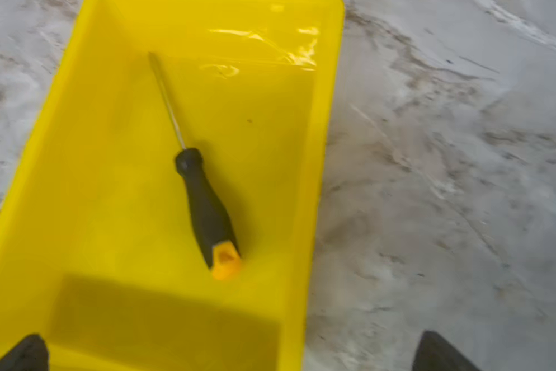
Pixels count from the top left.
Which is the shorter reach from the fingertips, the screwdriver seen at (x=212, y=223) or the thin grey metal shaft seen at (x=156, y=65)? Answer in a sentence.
Comparing the screwdriver seen at (x=212, y=223) with the thin grey metal shaft seen at (x=156, y=65), the fingertips are nearer to the screwdriver.

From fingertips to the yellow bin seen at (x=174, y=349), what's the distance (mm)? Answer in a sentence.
From the fingertips, the distance to the yellow bin seen at (x=174, y=349) comes to 169 mm.

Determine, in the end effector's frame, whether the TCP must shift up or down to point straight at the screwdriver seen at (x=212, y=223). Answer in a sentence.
For pointing at the screwdriver seen at (x=212, y=223), the required vertical shift in the gripper's own frame is down.

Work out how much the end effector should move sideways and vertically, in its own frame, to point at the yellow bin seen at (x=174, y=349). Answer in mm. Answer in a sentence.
In the gripper's own frame, pointing the fingers straight at the yellow bin seen at (x=174, y=349) calls for a shift of 35 mm left and 134 mm down.

